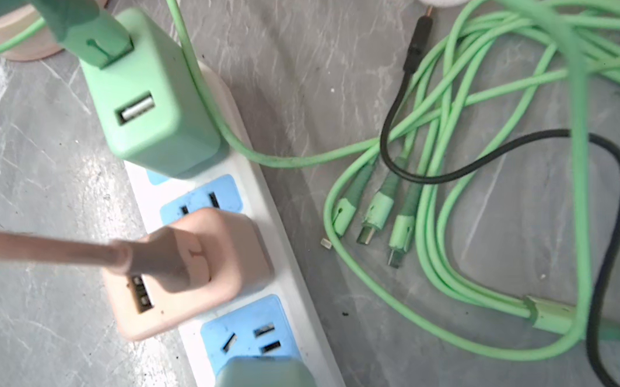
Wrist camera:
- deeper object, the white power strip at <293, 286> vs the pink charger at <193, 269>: the white power strip
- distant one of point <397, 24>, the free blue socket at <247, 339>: point <397, 24>
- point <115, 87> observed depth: 11.2 cm
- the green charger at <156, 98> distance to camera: 11.1 cm
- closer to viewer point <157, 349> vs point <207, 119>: point <207, 119>
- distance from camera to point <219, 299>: 10.4 cm
